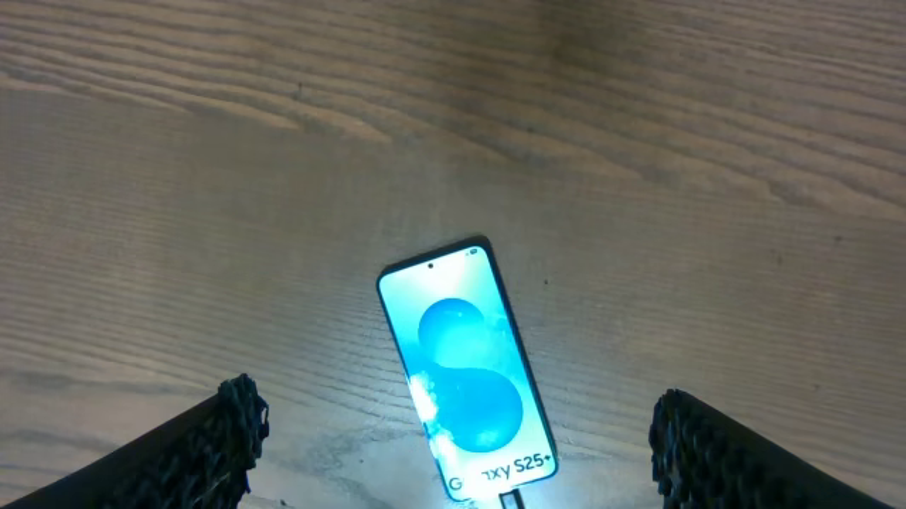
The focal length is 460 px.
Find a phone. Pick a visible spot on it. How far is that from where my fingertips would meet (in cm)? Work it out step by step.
Where the fingertips would meet: pixel (452, 417), depth ≈ 9.5 cm
Phone: pixel (470, 379), depth ≈ 29.2 cm
Ahead = object depth − fingertip depth = 29.2 − 9.5 = 19.7 cm
Right of the fingertips ≈ 1.0 cm
Down from the fingertips ≈ 4.5 cm
Straight-line distance = √(ahead² + right² + down²) = √(19.7² + 1.0² + 4.5²) = 20.2 cm
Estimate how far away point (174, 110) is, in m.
0.300
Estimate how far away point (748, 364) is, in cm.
29.3
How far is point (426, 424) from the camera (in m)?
0.295
